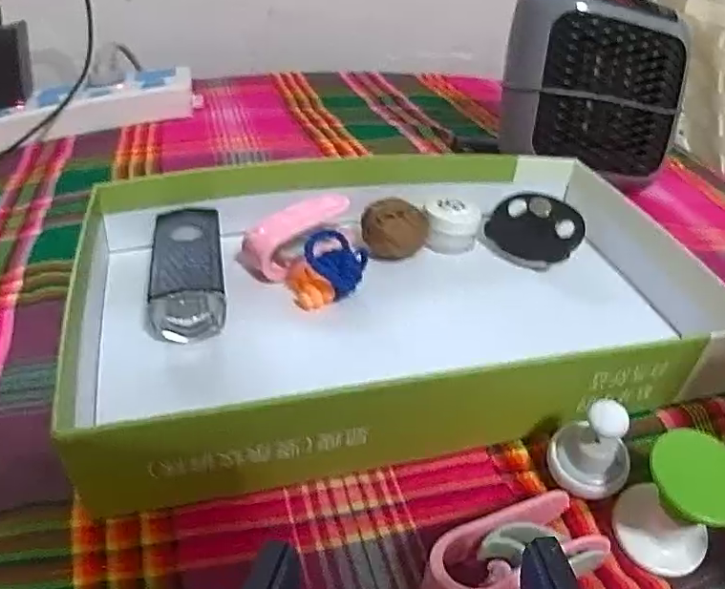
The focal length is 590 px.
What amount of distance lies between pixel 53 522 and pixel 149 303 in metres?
0.08

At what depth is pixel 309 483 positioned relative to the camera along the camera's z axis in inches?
6.21

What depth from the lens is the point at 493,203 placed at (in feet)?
0.96

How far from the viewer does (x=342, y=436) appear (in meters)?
0.15

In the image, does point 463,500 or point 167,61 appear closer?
point 463,500

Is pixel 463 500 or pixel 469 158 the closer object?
pixel 463 500

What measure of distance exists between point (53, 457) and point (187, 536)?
0.177ft

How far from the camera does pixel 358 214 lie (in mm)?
275

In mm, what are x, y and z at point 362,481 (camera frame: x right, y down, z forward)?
(0, 52, 160)

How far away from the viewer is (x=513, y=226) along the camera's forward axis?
0.866 feet

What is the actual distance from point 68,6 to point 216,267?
0.46 metres

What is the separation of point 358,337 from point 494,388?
0.225 ft

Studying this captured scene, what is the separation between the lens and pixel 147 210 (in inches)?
9.61

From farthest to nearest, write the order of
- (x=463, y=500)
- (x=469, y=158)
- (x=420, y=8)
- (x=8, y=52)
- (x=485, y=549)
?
(x=420, y=8) → (x=8, y=52) → (x=469, y=158) → (x=463, y=500) → (x=485, y=549)

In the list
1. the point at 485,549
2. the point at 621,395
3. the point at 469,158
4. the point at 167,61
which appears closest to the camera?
the point at 485,549

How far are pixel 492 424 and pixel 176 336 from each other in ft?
0.37

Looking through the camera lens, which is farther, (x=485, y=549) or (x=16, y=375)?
(x=16, y=375)

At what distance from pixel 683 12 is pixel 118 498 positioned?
0.77 m

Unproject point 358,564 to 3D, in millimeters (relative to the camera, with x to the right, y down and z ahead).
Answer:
(-2, 68, 139)

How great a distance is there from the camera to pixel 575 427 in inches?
6.49

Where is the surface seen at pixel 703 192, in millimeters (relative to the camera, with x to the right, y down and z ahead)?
(260, -90, 400)

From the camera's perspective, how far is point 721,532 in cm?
14.9

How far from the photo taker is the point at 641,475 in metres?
0.17
